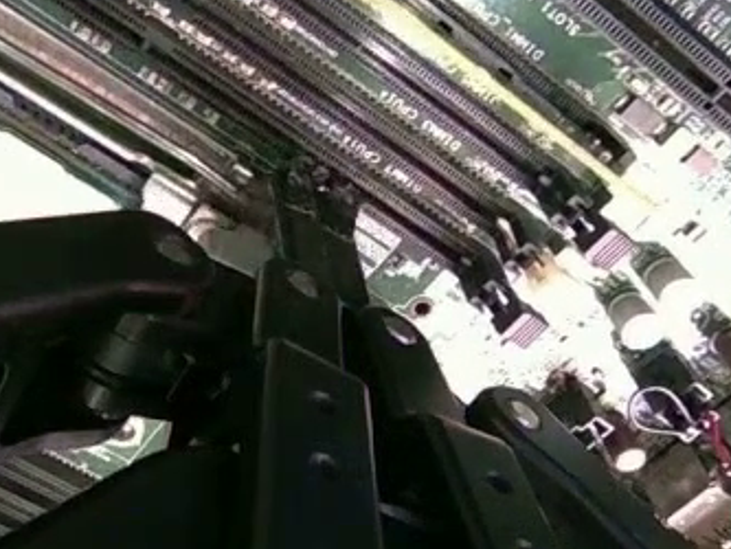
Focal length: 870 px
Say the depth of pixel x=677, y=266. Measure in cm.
17.2 cm
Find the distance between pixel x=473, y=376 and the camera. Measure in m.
0.185 m
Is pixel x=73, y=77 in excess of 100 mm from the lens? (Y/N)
Y
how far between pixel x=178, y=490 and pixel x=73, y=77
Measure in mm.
85 mm
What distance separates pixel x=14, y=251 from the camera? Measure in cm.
9.4 cm
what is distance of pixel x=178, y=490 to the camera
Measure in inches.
3.2 in
